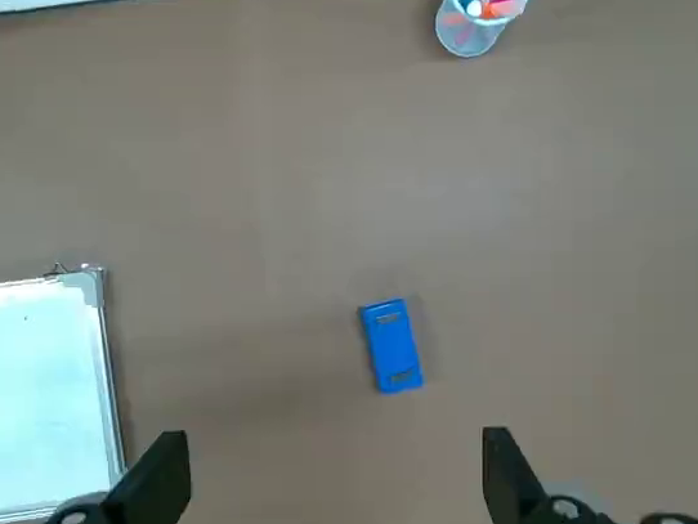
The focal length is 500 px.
Depth reading at the spot at pixel (558, 341)? Measure in m. Digits only.
0.623

How far off is the eraser located at (390, 346) from whoever took this picture? Measure in m. Digits only.
0.598

Work out how far the spot at pixel (671, 412) is from the camera's viewpoint. Measure in m. Digits only.
0.622

How far is the spot at pixel (304, 8) from where the picture was taken? Measure in m. Digits only.
0.621

If I'm looking through this camera, how far away is the spot at pixel (274, 238)? Measure in m. Digits only.
0.628

I'm wondering how far the eraser located at (390, 346) is from the spot at pixel (304, 8). Measure in m. Digits only.
0.434

